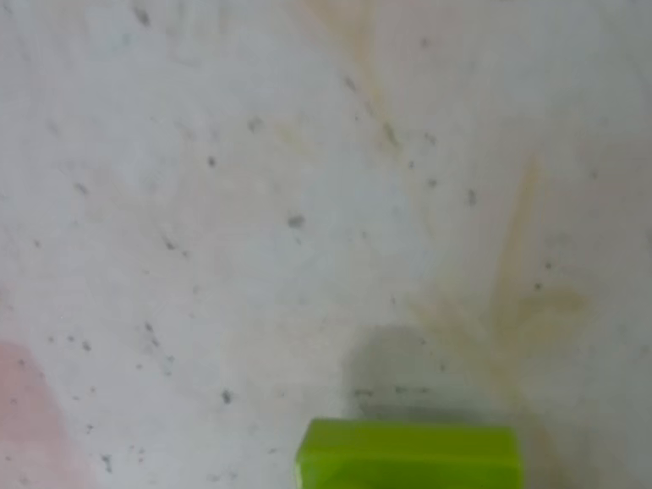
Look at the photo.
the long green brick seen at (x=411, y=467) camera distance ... 7.4 cm
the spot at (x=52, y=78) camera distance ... 9.2 cm
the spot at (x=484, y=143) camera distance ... 7.6 cm
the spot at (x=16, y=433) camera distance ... 11.9 cm
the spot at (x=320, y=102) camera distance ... 8.1 cm
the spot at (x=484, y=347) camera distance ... 8.4 cm
